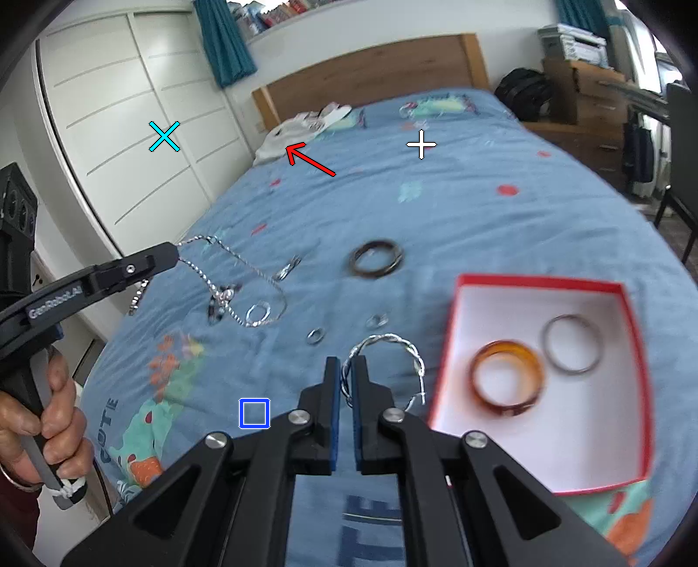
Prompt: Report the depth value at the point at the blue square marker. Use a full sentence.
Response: The range from the camera to the point at the blue square marker is 0.270m.

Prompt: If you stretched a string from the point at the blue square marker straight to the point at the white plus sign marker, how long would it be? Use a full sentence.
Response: From the point at the blue square marker to the point at the white plus sign marker it is 0.837m.

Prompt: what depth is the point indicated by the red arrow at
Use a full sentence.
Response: The range from the camera to the point indicated by the red arrow is 1.257m.

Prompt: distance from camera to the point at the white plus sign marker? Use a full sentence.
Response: The scene depth at the point at the white plus sign marker is 0.729m.

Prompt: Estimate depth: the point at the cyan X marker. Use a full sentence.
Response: The camera sees the point at the cyan X marker at a depth of 1.063m.

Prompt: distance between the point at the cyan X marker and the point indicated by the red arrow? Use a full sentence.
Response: The real-world distance between the point at the cyan X marker and the point indicated by the red arrow is approximately 0.757m.

